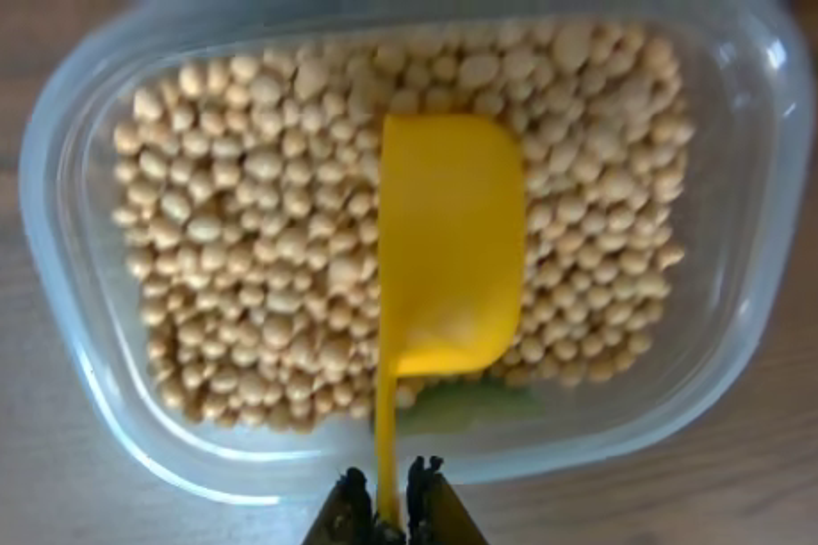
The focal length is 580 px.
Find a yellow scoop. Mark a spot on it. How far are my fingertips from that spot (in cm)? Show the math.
Where the fingertips would meet: at (371, 529), depth ≈ 9.5 cm
Yellow scoop: at (451, 207), depth ≈ 12.4 cm
Forward = object depth − fingertip depth = 12.4 − 9.5 = 2.9 cm
Right of the fingertips ≈ 1.7 cm
Down from the fingertips ≈ -5.8 cm
Total distance = √(forward² + right² + down²) = √(2.9² + 1.7² + (-5.8)²) = 6.7 cm
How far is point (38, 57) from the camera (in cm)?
16.3
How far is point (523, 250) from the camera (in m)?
0.129
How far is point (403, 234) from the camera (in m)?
0.124
